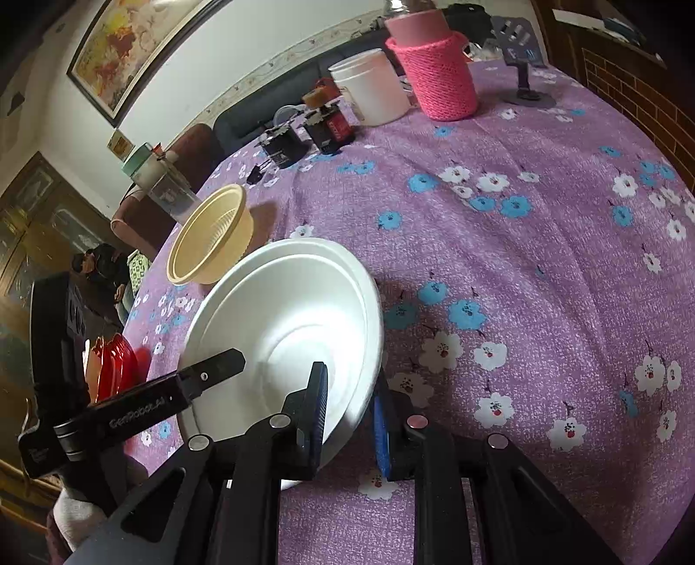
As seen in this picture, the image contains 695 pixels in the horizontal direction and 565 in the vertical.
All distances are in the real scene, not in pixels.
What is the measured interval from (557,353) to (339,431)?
11.7cm

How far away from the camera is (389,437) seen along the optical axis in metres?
0.071

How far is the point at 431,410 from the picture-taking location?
0.127 m

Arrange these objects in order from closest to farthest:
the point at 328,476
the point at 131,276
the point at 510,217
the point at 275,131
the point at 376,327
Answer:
the point at 376,327 → the point at 328,476 → the point at 510,217 → the point at 275,131 → the point at 131,276

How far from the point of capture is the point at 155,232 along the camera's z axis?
1.173 meters

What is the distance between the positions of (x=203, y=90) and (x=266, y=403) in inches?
80.78

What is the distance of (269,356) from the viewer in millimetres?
180

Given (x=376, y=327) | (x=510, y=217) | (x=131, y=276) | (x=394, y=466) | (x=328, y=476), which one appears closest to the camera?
(x=394, y=466)

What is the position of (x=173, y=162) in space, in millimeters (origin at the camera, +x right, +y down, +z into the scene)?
(-1043, -845, 1233)

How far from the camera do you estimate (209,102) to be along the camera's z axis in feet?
4.282

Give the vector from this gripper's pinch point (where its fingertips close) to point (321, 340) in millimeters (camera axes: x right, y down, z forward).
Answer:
(-15, -11, 35)

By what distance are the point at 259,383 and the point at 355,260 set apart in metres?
0.110

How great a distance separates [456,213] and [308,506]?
0.715 ft

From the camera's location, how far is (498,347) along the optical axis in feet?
0.412

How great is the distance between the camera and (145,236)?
1119 millimetres

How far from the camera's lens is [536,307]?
123 millimetres

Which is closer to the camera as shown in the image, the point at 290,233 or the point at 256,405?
the point at 256,405

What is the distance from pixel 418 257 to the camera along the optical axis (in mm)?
179

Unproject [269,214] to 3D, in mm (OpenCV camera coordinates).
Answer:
(-92, -105, 311)

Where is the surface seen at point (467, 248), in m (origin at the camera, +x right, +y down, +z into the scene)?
(0.082, -0.034, 0.162)

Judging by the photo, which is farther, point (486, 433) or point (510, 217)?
point (510, 217)

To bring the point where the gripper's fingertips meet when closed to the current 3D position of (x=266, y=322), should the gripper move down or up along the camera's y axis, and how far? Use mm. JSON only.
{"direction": "up", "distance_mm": 21}

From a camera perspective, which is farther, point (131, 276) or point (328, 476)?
point (131, 276)

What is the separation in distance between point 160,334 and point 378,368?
0.357 meters

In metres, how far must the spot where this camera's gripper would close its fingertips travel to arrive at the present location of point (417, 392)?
0.042

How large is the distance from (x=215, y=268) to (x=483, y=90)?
1.426 feet

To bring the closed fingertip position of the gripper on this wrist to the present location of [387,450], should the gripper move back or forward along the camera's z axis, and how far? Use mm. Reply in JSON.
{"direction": "back", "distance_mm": 61}
